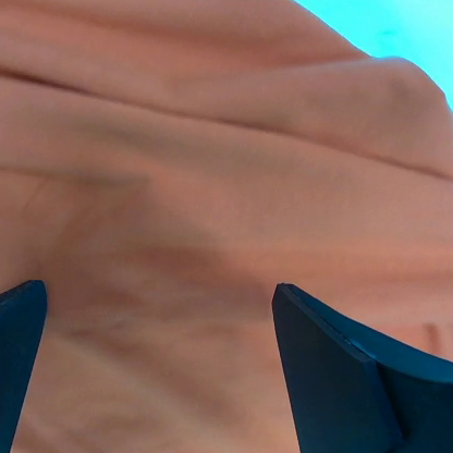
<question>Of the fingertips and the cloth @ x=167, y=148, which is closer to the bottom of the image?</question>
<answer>the fingertips</answer>
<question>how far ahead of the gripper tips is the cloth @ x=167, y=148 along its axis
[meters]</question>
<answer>0.04</answer>
